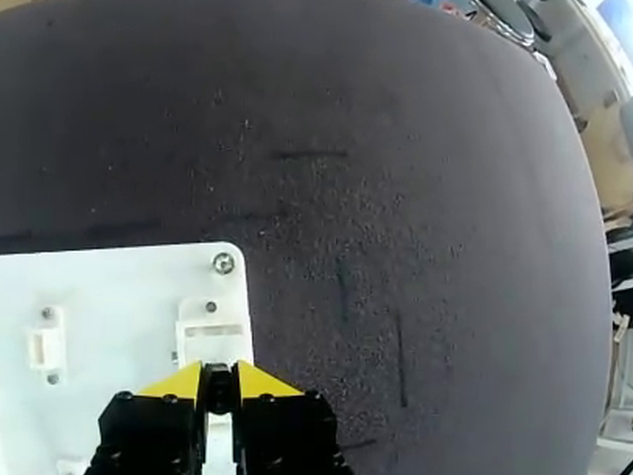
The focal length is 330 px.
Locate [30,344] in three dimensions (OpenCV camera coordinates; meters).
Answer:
(-0.118, 0.047, 0.094)

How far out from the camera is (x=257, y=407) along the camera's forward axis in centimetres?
8.1

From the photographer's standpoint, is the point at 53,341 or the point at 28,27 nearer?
the point at 53,341

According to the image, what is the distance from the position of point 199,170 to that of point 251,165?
2.6 cm

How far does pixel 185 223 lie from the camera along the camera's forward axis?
14.8cm

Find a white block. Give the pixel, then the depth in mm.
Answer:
[213,338], 115 mm

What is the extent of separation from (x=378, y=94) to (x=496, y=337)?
0.589 ft

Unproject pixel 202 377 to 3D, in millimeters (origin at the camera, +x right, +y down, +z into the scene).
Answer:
(-33, 43, 90)

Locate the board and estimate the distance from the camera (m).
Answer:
[129, 295], 0.125 m

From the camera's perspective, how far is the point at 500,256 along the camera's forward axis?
0.210m

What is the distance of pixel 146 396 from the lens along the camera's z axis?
73 mm

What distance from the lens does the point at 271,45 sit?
7.38 inches

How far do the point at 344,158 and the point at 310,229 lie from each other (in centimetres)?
4.8

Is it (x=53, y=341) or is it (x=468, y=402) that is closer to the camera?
(x=53, y=341)

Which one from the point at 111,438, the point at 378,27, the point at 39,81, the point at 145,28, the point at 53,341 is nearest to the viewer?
the point at 111,438

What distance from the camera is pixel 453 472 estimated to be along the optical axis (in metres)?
0.169

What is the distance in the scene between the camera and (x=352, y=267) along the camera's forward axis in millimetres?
170

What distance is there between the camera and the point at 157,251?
13.3 cm

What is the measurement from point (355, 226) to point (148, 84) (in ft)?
0.464
